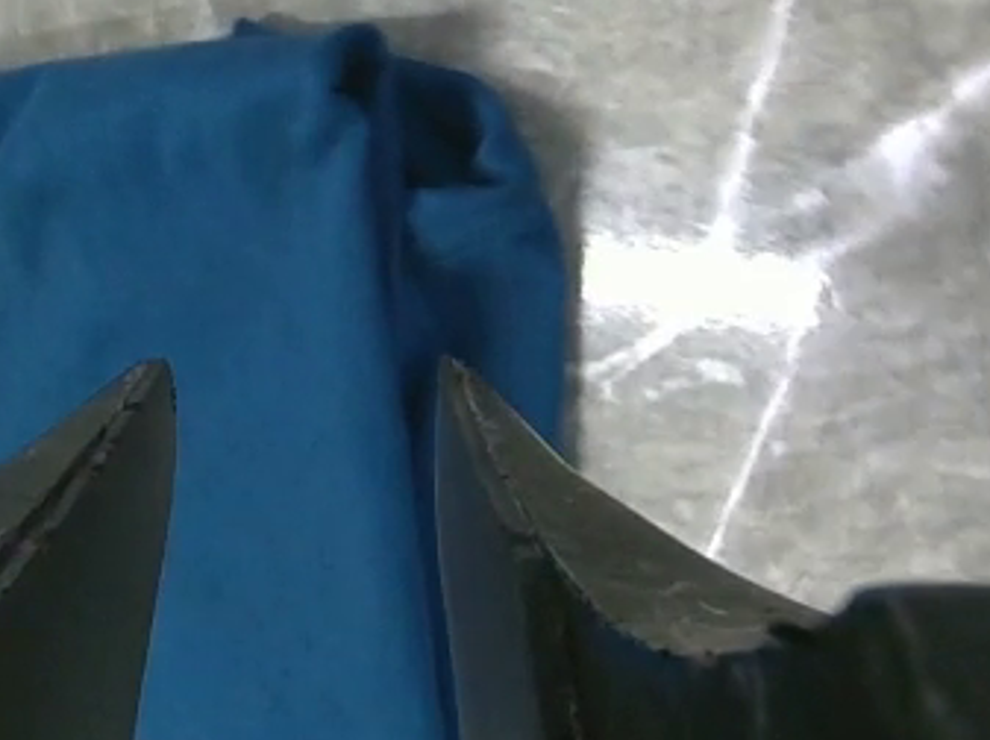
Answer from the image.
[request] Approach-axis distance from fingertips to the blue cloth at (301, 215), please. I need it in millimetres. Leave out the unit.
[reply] 72
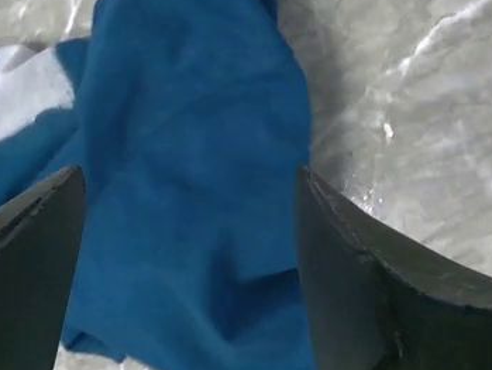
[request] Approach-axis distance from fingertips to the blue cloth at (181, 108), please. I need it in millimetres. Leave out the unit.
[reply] 91
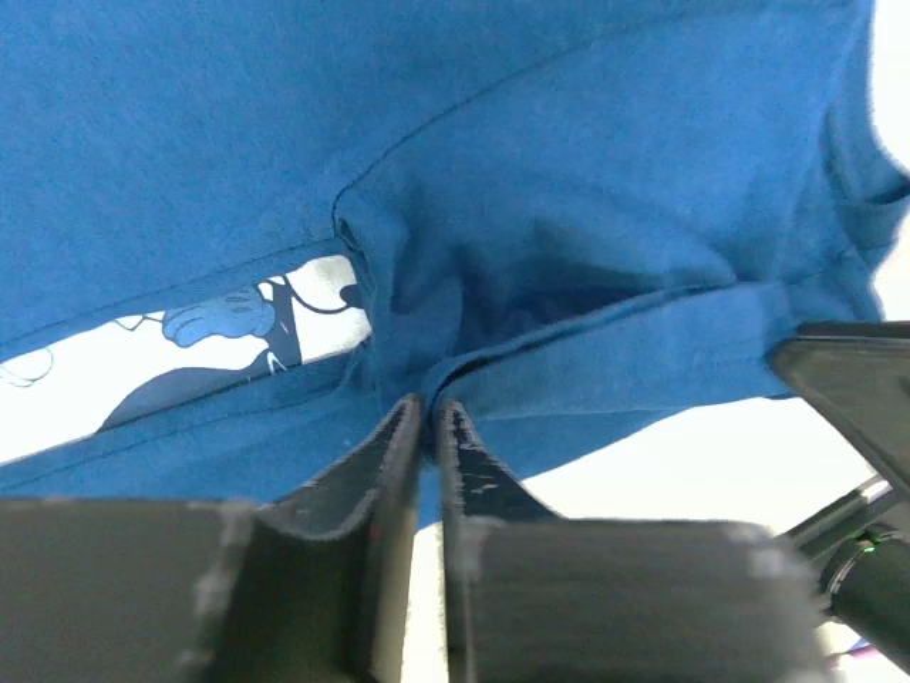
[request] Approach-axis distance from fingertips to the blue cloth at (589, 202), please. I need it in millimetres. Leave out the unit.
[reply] 76
